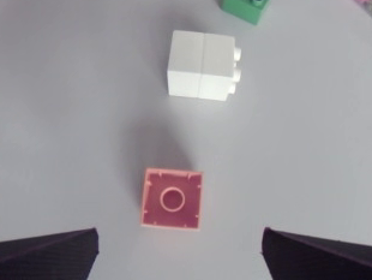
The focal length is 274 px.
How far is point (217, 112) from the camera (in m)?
0.178
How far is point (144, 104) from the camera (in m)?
0.178
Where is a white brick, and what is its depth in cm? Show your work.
Pixel: (203, 65)
Opposite edges: (167, 62), (237, 69)
Size in the image = sqrt((237 - 167)^2 + (69 - 62)^2) = 70 px
Actual size ≈ 4.0 cm
Distance = focal length * actual size / size in the image = 274 * 4.0 / 70 = 15.7 cm
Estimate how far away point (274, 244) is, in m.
0.104
